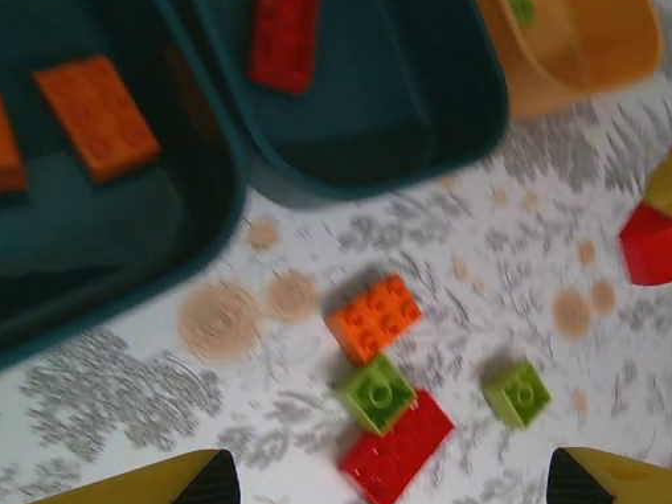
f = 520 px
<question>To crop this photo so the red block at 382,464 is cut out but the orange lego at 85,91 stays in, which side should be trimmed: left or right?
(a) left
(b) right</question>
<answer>b</answer>
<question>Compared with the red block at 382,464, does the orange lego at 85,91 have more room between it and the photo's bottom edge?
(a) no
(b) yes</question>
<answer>b</answer>
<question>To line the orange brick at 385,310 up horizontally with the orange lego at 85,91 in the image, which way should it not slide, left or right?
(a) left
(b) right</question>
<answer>b</answer>
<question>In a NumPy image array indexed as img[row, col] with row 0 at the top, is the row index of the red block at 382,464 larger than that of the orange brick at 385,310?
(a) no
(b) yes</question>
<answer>b</answer>
